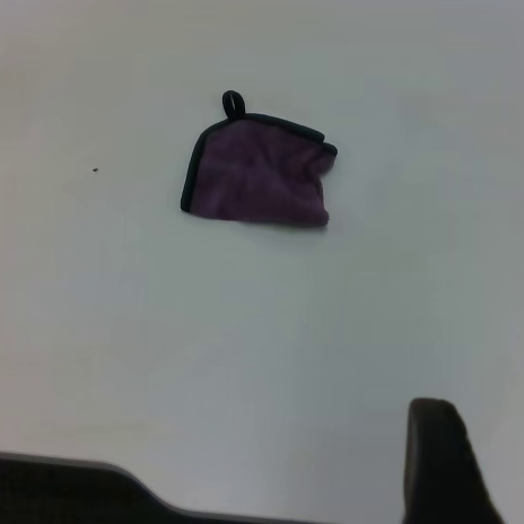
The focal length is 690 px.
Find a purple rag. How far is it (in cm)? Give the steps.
Pixel: (259, 165)
Opposite edges: (193, 151), (329, 169)
Size in pixels = √((329 − 193)² + (169 − 151)²) = 137 px
Actual size ≈ 11.5 cm
Depth = focal length × actual size / size in pixels = 690 × 11.5 / 137 = 57.9 cm
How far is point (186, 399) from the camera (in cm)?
47.7
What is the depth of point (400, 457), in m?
0.46
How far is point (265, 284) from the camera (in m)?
0.53
